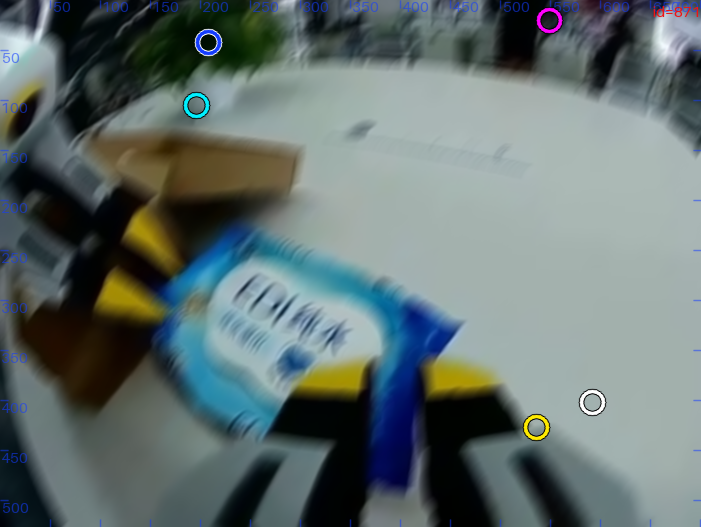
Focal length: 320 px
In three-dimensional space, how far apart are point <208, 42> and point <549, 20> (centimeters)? ~259.6 cm.
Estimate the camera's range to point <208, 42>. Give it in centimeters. ~49.8 cm.
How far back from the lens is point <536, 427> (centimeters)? ~13.6 cm.
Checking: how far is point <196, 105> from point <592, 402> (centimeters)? ~85.5 cm.
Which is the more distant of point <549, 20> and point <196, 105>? Point <549, 20>.
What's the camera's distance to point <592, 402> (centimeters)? ~13.4 cm.
